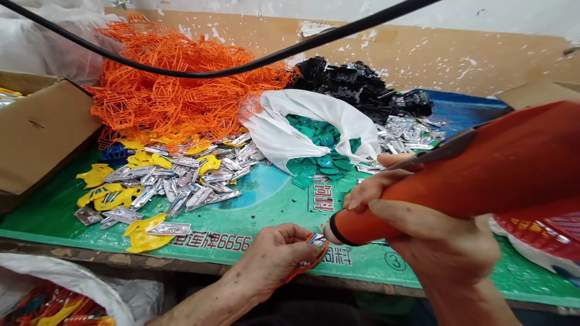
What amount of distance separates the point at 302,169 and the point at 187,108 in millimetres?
370

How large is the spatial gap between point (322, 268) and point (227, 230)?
0.546ft

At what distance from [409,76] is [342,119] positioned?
0.615 meters

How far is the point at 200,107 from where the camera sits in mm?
446

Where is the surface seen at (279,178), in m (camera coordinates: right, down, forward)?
(-0.025, 0.045, 0.408)

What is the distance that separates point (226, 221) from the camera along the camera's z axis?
320mm

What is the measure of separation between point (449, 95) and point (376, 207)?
1101 millimetres

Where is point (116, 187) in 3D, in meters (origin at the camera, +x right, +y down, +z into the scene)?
(-0.324, 0.060, 0.318)

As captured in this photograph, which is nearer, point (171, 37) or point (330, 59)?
point (171, 37)

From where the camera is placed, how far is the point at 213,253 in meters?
0.280

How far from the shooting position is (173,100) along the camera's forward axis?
15.92 inches

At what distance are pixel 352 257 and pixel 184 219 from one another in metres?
0.293

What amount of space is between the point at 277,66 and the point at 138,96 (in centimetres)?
45.5

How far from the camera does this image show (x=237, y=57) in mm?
480

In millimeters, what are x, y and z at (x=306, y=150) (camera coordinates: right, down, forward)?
(35, -38, 386)

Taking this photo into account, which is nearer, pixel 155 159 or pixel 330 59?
pixel 155 159

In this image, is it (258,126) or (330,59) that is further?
(330,59)

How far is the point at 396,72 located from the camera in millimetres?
739

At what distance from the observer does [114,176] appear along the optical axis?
35.1cm

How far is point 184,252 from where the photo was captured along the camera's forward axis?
0.908 feet

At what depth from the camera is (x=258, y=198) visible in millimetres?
363
